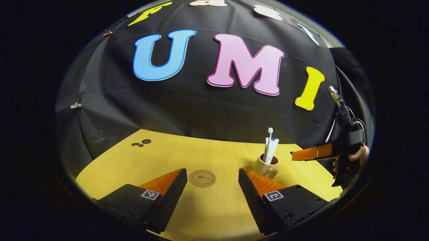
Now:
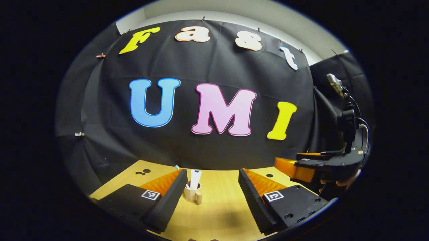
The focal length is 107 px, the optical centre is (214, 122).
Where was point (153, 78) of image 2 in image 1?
[163, 32]
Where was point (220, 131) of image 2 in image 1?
[244, 85]
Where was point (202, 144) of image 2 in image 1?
[220, 103]
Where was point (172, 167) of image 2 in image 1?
[178, 136]
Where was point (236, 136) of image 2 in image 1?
[262, 95]
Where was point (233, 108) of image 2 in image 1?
[259, 61]
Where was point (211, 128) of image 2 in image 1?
[233, 80]
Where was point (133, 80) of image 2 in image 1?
[140, 38]
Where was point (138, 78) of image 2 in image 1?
[145, 35]
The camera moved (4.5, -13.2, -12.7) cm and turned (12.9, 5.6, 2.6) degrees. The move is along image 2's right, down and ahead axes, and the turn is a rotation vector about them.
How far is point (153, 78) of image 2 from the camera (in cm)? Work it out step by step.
Match in image 1: (163, 32)
Lens distortion: too large to triangulate
Depth by eye ≈ 49.9 cm
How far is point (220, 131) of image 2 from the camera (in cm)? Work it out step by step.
Match in image 1: (244, 85)
Lens distortion: too large to triangulate
Depth by eye ≈ 60.5 cm
